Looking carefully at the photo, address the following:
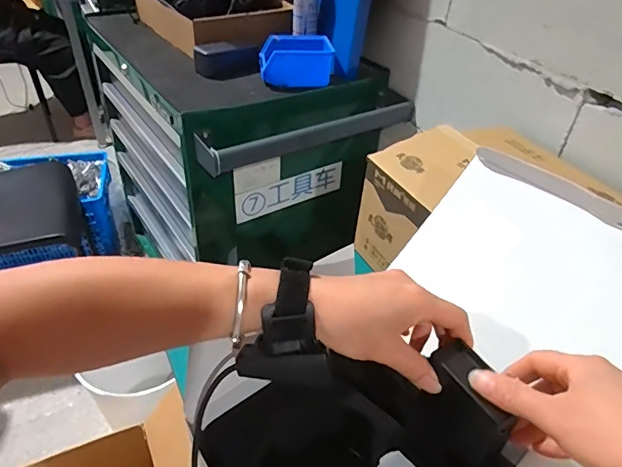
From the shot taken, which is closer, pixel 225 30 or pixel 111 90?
pixel 225 30

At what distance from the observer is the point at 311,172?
997 mm

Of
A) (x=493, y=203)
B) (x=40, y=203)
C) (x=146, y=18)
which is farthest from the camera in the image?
(x=40, y=203)

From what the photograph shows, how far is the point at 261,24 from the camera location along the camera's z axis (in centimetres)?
98.5

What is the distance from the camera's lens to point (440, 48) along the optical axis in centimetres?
83.2

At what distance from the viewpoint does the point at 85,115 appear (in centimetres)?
237.4

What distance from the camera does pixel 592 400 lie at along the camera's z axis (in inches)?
10.74

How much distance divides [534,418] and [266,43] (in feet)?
2.788

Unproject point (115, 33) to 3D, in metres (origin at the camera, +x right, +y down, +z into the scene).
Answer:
(-0.504, -0.516, 1.204)

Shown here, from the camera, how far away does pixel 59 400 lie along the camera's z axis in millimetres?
1346

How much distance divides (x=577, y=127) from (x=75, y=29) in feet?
6.904

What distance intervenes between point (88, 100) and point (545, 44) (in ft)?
7.125

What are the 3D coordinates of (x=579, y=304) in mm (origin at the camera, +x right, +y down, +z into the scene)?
(252, 66, 438)

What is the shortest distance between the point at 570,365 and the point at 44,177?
155.4 cm

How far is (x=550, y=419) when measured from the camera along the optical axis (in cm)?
27.8

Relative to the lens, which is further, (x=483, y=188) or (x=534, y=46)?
(x=534, y=46)

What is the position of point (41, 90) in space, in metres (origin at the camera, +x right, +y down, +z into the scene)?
(-1.416, -0.751, 2.449)

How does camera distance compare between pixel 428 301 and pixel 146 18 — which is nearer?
pixel 428 301

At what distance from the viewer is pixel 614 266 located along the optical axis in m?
0.427

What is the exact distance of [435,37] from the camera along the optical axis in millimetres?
837

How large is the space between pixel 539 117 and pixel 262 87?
497mm

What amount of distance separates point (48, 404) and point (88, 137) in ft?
5.037

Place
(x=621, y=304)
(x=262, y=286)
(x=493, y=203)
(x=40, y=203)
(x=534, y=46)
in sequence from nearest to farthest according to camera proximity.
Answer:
(x=262, y=286) → (x=621, y=304) → (x=493, y=203) → (x=534, y=46) → (x=40, y=203)
